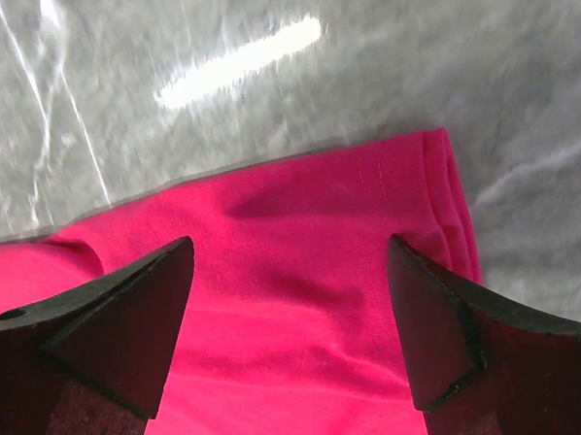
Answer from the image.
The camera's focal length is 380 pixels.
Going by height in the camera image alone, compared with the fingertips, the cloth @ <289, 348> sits lower.
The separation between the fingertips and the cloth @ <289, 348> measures 6.2 cm.
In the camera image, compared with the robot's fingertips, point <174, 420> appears lower.
